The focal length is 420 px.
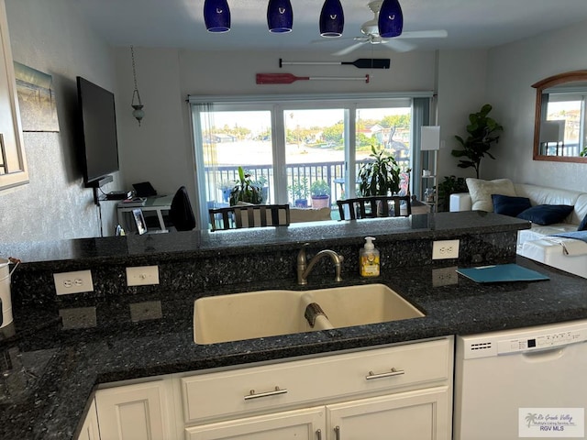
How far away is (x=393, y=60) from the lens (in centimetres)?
607

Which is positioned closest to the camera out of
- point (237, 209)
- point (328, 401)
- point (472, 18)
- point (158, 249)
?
point (328, 401)

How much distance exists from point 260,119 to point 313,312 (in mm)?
4844

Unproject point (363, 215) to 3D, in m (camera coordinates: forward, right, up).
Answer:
(2.71, 0.45, 0.03)

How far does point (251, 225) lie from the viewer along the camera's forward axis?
8.27 feet

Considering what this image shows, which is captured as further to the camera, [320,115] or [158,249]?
[320,115]

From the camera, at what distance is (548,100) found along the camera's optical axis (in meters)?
5.21

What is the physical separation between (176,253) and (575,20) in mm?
5183

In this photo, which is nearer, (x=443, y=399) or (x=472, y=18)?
(x=443, y=399)

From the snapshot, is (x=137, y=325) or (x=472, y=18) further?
(x=472, y=18)

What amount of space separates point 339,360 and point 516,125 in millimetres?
5683

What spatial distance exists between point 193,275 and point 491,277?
1145 mm

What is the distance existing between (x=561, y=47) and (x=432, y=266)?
4618 millimetres

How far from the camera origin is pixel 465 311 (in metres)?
1.35

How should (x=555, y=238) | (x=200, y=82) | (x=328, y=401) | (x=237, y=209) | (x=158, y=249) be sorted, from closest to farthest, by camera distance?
(x=328, y=401), (x=158, y=249), (x=237, y=209), (x=555, y=238), (x=200, y=82)

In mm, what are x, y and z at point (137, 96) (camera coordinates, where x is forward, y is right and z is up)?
(5391, -1991, 1571)

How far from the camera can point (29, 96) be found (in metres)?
2.42

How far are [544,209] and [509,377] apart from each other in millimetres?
3964

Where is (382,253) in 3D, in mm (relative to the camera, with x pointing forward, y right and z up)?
(1783, 377, -141)

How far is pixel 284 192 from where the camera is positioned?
6.18 metres

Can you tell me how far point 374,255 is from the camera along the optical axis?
1.69 metres

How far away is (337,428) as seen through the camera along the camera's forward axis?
48.1 inches

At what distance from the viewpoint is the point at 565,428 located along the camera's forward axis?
4.60ft
